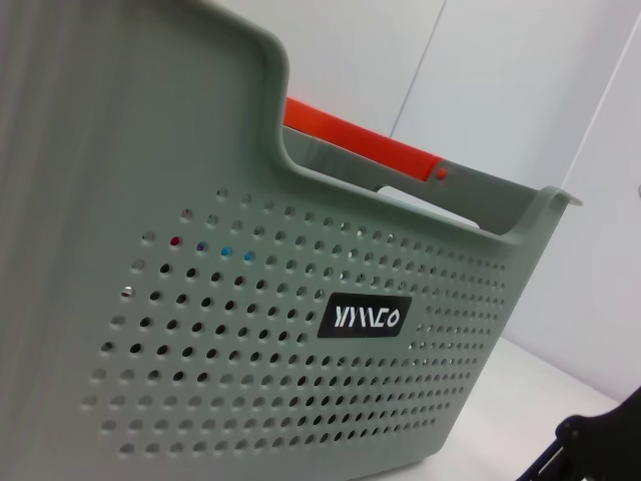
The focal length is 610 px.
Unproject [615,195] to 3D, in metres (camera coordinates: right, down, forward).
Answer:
(0.415, -0.067, 0.847)

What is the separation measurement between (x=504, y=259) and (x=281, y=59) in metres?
0.206

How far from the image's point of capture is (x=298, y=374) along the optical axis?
26.7 cm

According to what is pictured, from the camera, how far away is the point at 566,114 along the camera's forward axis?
0.826 meters

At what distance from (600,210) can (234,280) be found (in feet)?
2.511

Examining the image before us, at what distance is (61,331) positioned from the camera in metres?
0.196

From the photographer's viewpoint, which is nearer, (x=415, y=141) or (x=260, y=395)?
(x=260, y=395)

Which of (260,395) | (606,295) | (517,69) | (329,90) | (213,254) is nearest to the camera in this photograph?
(213,254)

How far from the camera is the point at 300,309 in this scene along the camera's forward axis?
0.827ft

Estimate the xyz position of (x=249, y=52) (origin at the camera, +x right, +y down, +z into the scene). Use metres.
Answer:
(-0.020, -0.060, 0.192)

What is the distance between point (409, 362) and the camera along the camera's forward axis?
0.322 metres

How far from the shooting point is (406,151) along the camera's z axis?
51.2 centimetres

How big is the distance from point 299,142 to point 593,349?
0.558 metres

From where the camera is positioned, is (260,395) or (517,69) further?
(517,69)

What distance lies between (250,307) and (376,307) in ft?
0.230

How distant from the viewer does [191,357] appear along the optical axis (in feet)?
0.750

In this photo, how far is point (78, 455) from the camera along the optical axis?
217 millimetres

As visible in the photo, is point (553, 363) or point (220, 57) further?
point (553, 363)

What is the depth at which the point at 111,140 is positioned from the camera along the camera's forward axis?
18.2 centimetres

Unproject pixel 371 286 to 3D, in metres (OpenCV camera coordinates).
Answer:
(0.026, 0.019, 0.274)

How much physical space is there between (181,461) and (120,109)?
0.142 metres

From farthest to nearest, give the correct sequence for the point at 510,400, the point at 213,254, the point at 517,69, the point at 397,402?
the point at 517,69, the point at 510,400, the point at 397,402, the point at 213,254

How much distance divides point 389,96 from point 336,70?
0.078m
